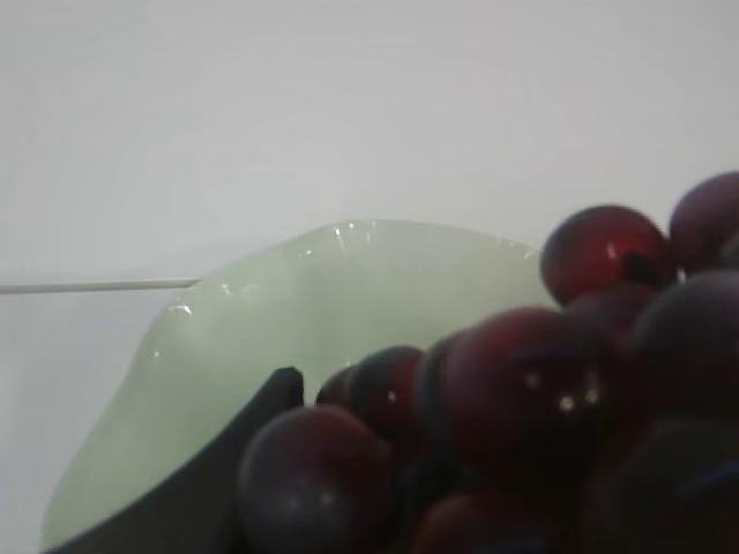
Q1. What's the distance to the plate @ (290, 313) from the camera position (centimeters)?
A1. 22.3 cm

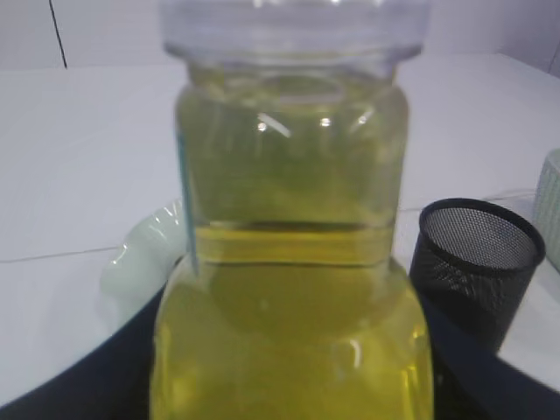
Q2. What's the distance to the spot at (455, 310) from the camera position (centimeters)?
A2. 30.3 cm

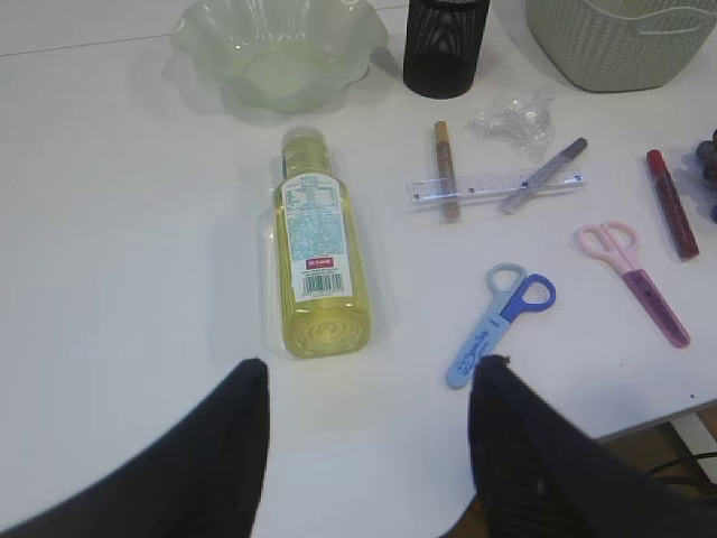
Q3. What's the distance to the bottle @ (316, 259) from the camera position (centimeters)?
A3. 37.0 cm

